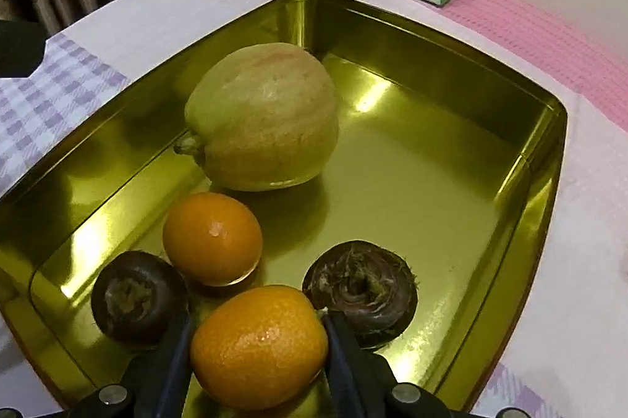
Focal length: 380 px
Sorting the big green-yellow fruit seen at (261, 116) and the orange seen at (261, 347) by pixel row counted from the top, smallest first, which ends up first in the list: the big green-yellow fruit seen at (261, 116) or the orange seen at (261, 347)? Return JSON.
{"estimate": "the big green-yellow fruit"}
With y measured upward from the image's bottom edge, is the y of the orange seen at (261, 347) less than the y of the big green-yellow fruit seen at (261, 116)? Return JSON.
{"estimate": "yes"}
